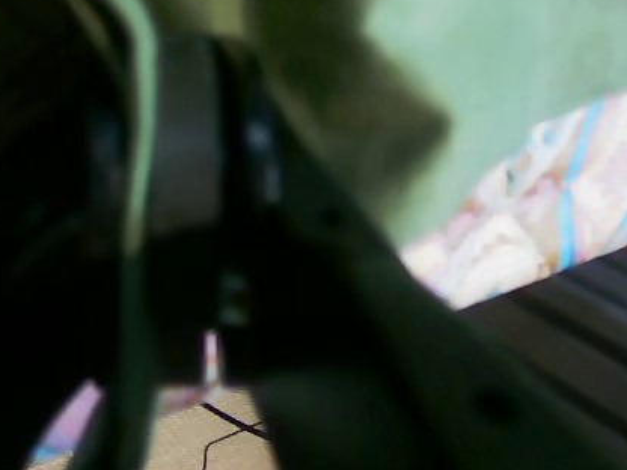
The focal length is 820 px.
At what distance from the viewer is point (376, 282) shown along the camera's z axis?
0.261 ft

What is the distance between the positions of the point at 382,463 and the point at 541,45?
93mm

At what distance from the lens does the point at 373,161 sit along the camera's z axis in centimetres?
12.3

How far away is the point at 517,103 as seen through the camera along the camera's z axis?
0.14 meters

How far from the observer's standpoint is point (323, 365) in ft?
0.28

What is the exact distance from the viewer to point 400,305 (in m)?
0.08

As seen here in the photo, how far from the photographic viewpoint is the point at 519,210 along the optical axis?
184 millimetres

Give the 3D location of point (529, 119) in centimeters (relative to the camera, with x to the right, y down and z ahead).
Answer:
(3.7, -2.1, 15.0)

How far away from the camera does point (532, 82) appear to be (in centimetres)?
14.6

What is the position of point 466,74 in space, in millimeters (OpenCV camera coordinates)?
(23, -25, 128)

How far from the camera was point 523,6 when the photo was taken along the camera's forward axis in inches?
5.39

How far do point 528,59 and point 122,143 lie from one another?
7.9 cm

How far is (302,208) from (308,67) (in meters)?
0.03

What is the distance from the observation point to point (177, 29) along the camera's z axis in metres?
0.10

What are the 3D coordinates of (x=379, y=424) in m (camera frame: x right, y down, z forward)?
(0.005, 0.016, 0.074)
